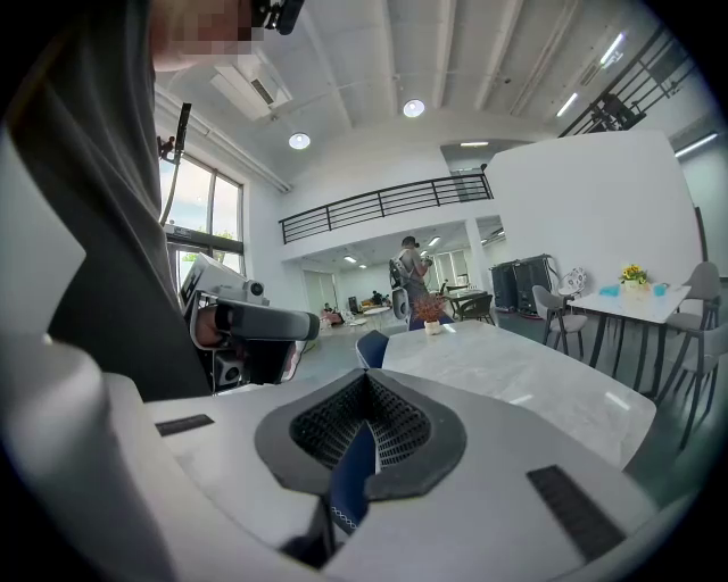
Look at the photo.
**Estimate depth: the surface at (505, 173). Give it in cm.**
Looks like 287.1 cm.

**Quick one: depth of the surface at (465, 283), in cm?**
Estimated at 661.1 cm.

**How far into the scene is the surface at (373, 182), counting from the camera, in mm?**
Somewhere near 4409 mm.

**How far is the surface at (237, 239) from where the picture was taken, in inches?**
The camera is 148.1 in from the surface at (237, 239).

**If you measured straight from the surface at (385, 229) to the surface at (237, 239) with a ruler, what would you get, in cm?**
383.6 cm or so.

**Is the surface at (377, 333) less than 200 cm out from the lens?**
yes

